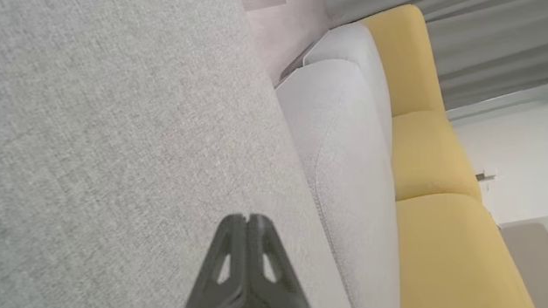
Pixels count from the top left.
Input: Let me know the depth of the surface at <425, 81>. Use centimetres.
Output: It's roughly 275.4 cm from the lens.
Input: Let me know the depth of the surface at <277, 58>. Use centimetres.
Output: It's roughly 185.7 cm from the lens.
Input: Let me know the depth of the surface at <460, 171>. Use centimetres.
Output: It's roughly 183.8 cm from the lens.
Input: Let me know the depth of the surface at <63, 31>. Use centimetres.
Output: It's roughly 15.8 cm from the lens.
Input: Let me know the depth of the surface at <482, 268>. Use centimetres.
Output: It's roughly 119.9 cm from the lens.
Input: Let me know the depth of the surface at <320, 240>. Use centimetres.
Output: It's roughly 40.3 cm from the lens.
